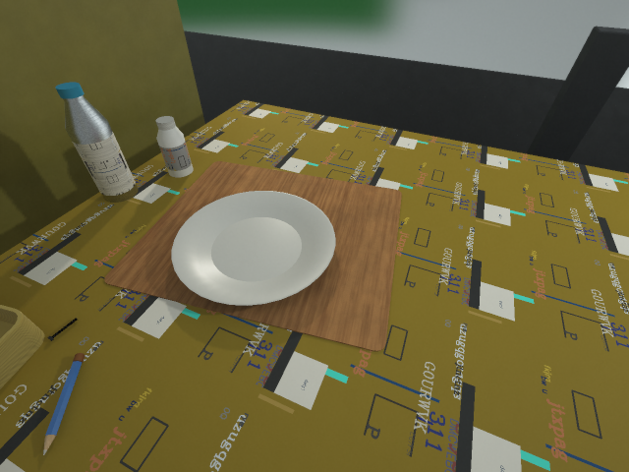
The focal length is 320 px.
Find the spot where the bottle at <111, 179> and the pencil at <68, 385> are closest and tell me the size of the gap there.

around 29.4 centimetres

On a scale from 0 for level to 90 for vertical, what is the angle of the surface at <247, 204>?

around 22°

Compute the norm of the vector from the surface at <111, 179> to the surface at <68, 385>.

around 33.4 centimetres

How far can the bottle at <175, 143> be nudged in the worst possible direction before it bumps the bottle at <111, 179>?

around 6.3 centimetres

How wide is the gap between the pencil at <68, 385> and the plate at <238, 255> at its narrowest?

around 12.6 centimetres

